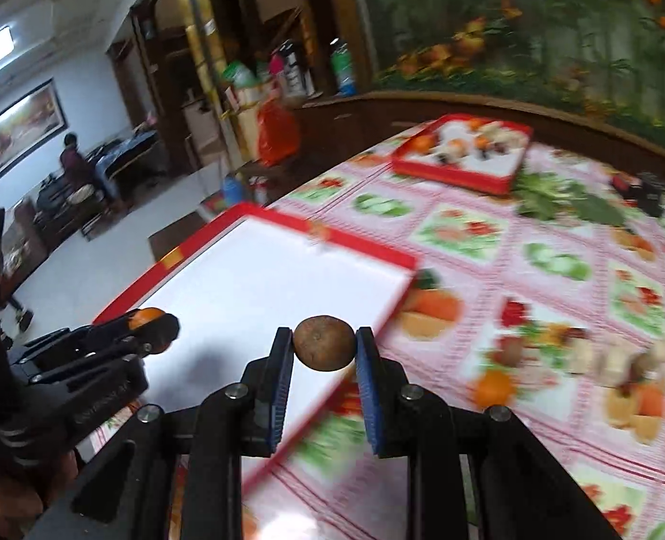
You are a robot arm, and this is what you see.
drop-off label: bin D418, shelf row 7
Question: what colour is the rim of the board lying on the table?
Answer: red

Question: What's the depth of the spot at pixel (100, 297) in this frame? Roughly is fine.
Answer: 159 centimetres

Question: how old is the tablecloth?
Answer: can't tell from the photo

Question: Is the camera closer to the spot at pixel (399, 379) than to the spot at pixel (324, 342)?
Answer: yes

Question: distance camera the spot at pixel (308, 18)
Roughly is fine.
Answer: 105 centimetres

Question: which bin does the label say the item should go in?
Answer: it should go in bin D418.

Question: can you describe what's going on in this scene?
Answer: a black gripper is holding a round brown object above a table with a patterned cloth. another gripper on the left holds something orange, and there's a board and a tray on the table with more small items scattered around. behind them is an indoor space with a framed picture on the wall.

